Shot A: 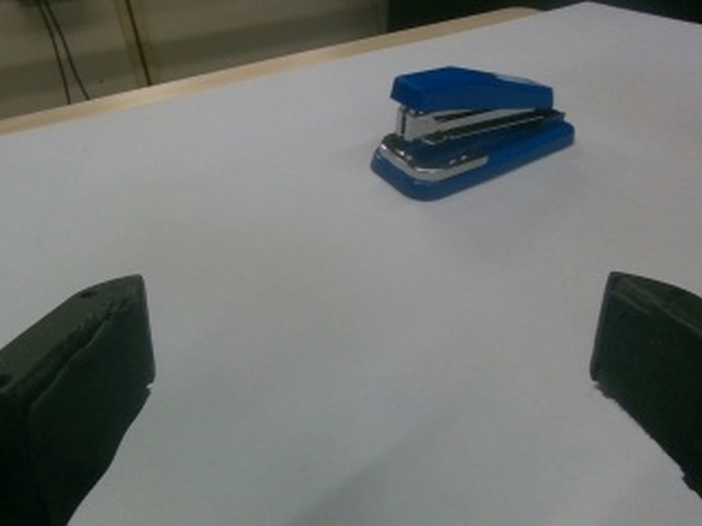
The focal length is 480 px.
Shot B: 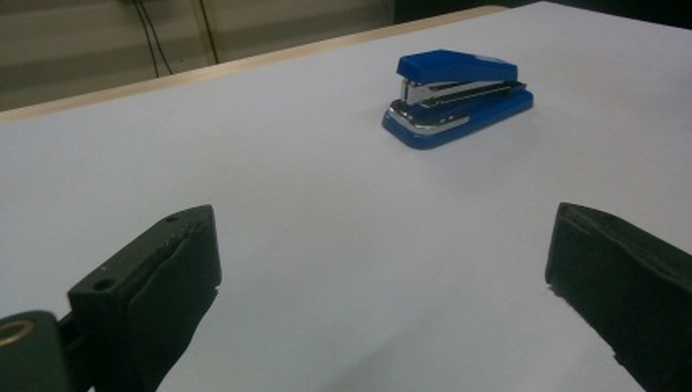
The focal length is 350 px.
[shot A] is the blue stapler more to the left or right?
right
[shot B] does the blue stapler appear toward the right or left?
right
